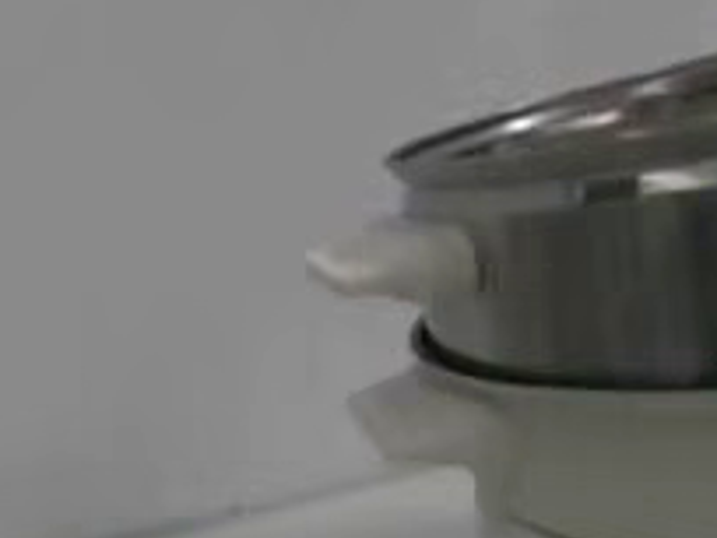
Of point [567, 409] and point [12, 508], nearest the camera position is point [567, 409].
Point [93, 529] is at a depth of 72.5 centimeters.
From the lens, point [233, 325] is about 73.2 centimeters away.
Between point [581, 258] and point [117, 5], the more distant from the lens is point [117, 5].
